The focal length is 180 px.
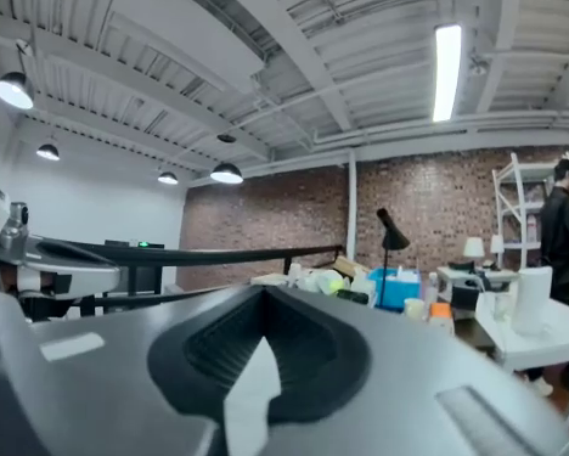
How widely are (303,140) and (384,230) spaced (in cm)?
205.5

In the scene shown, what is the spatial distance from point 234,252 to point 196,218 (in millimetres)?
4975

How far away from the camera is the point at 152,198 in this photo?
477.2 centimetres

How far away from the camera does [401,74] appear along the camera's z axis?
1.53 meters

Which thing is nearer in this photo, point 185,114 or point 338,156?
point 185,114

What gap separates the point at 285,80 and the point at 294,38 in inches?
28.89

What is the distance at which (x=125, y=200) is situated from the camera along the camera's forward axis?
13.397 ft

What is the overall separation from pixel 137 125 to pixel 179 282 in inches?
195.66

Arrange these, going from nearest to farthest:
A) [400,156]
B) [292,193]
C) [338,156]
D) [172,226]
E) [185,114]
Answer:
1. [185,114]
2. [400,156]
3. [338,156]
4. [292,193]
5. [172,226]

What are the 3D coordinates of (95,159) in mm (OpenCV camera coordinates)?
(-5019, -1618, 3151)

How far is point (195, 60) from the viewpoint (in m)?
1.21

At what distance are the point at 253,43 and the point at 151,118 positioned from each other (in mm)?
2645

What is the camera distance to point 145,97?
5.361 ft

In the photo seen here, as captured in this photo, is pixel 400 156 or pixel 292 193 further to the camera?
pixel 292 193

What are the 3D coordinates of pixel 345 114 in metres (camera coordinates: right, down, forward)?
(0.904, -1.549, 2.226)

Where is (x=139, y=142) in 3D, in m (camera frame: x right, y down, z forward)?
(-3.152, -1.762, 2.955)

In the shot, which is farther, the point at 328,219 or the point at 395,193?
the point at 328,219

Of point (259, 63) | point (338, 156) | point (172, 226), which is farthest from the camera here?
point (172, 226)

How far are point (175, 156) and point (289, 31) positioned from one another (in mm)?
3617

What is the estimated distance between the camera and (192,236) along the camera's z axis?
5395 millimetres

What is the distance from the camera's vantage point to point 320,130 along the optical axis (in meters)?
2.99

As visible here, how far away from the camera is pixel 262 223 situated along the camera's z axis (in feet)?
12.79

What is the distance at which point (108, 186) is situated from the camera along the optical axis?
3607 mm
